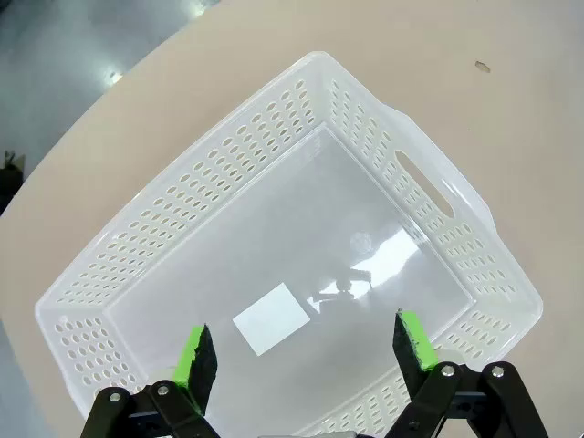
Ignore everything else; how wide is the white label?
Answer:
Around 0.04 m.
